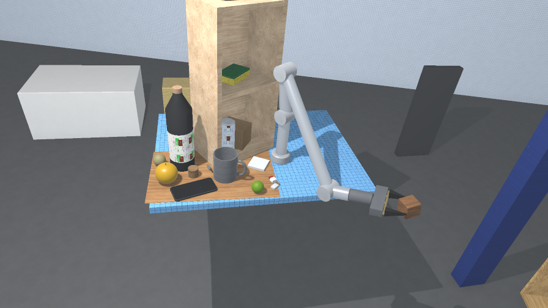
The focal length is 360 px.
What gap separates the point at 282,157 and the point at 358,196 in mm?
347

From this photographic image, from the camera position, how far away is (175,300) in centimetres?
182.8

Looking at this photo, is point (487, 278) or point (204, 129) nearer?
point (204, 129)

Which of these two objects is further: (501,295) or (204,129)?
(501,295)

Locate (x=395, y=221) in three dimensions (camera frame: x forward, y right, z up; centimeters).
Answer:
(242.4, 80.8, -45.0)

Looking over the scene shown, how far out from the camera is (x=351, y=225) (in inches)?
92.97

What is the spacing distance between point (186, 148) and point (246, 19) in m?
0.51

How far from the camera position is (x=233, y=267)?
2015 millimetres

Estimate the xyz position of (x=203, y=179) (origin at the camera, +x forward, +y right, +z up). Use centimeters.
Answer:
(127.7, -24.6, -8.9)

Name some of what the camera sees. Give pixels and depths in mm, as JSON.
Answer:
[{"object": "cylinder", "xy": [193, 171], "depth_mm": 1270}, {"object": "tile", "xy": [258, 164], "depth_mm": 1376}, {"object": "sponge", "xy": [234, 74], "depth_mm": 1257}, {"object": "ball", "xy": [159, 159], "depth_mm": 1302}]

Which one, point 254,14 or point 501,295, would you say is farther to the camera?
point 501,295

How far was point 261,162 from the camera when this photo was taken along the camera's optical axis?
138.4 cm

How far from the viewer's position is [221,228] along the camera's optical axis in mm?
2244

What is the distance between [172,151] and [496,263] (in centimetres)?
179.9

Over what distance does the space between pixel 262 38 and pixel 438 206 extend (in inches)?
76.36

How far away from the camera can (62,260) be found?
1.96 meters

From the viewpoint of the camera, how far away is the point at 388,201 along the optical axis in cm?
257.9

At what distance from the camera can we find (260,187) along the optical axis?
1230mm
